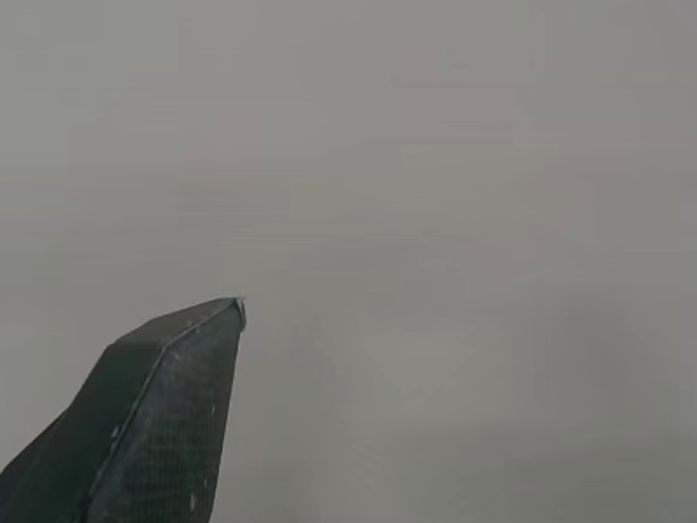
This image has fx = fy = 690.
Prompt: Checking: how far is the surface at (132, 506) from the surface at (200, 332)?
Response: 2.5 cm.

Prompt: Depth estimate for the surface at (367, 461), please.
Response: 11.3 cm.

Prompt: In this picture, how far from the camera is the surface at (402, 464)?
Response: 11.2 cm.

